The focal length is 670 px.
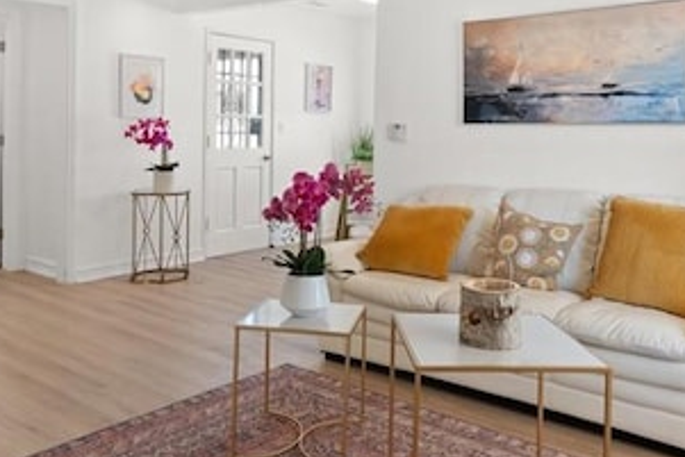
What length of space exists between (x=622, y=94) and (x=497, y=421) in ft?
5.92

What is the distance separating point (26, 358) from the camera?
3636mm

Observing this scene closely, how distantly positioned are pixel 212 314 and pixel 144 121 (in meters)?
1.78

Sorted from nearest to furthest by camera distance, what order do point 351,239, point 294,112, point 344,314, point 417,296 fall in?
point 344,314 → point 417,296 → point 351,239 → point 294,112

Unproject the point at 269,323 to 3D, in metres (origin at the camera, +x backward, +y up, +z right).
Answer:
(-2.50, -0.33, -0.27)

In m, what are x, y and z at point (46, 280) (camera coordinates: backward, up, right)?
(-5.31, -0.38, -2.31)

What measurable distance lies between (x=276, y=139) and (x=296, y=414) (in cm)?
414

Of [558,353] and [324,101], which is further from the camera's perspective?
[324,101]

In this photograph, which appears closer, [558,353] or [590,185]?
[558,353]

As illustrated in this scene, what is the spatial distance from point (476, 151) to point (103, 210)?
3.04 m

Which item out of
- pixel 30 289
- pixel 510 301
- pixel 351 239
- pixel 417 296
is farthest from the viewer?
pixel 30 289

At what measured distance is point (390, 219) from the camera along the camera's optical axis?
371 centimetres

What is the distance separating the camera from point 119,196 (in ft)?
18.0

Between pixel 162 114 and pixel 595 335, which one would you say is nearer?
pixel 595 335

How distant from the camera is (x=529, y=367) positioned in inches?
74.3

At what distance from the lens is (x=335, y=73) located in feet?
24.0

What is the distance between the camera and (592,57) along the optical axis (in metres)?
3.59

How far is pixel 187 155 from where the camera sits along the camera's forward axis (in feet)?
19.3

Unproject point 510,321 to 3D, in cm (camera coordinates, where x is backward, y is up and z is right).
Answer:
(-202, -26, 49)

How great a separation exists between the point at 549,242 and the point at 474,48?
4.42ft

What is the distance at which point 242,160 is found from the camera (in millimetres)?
6493

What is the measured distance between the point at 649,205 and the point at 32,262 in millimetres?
4664

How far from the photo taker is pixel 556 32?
369 centimetres
